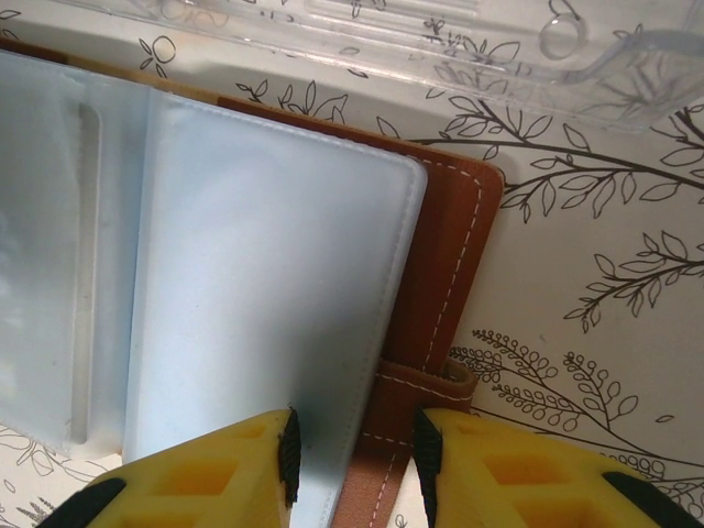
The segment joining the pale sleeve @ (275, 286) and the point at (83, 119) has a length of 5.2 cm.
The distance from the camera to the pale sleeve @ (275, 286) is 8.5 cm.
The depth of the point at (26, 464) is 14.2 cm.
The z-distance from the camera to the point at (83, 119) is 8.7 cm.
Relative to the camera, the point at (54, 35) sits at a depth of 10.1 cm.
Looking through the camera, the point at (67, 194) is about 9.2 cm away.
